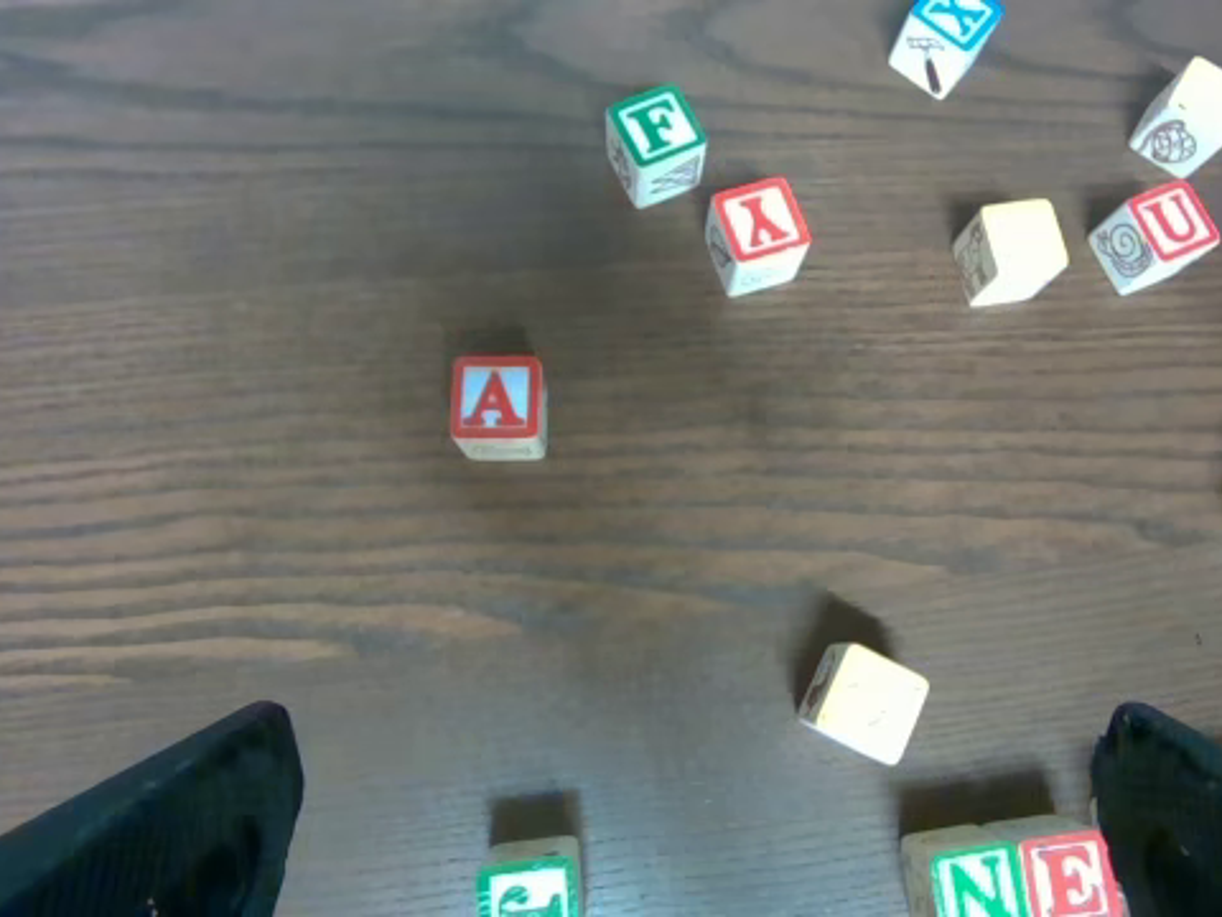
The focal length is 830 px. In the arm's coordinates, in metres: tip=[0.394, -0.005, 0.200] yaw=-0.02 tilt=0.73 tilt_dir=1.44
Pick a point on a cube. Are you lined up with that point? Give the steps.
Cube: at (500, 403)
Going straight down, the gripper lands at: (628, 710)
Gap right in the image ≈ -0.048 m
Gap up in the image ≈ 0.102 m
Image right, in the arm's axes = (cos(yaw), sin(yaw)) = (cos(-0.02), sin(-0.02)) = (1.000, -0.020)
Image up, in the arm's axes = (-sin(yaw), cos(yaw)) = (0.020, 1.000)
Move = gap right * image right + gap up * image up = -0.048 * (1.000, -0.020) + 0.102 * (0.020, 1.000) = (-0.046, 0.103) m
Goal = tip + move = (0.394, -0.005) + (-0.046, 0.103) = (0.348, 0.098) m
Distance to move = sqrt((-0.046)^2 + 0.103^2) = 0.113 m
Lined up (within 0.02 m)? 0.113 >= 0.02, so no
